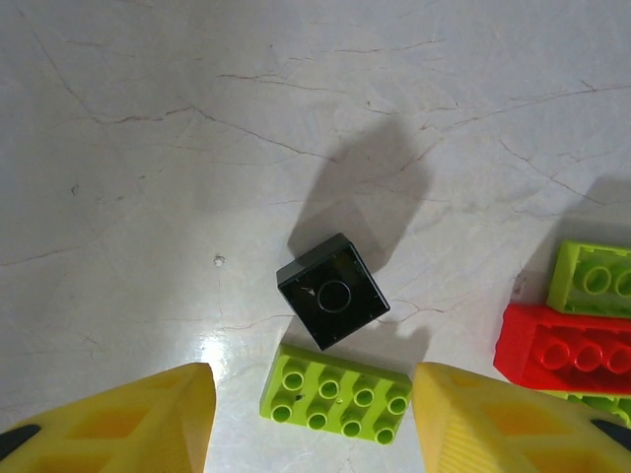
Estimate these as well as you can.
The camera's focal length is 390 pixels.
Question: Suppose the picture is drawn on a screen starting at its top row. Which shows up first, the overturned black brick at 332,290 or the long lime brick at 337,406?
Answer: the overturned black brick

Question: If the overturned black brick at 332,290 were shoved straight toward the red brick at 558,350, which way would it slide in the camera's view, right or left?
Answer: right

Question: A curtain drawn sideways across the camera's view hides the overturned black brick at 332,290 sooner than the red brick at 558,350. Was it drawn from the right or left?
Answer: left

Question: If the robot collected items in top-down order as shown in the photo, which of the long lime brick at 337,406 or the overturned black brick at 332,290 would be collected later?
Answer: the long lime brick

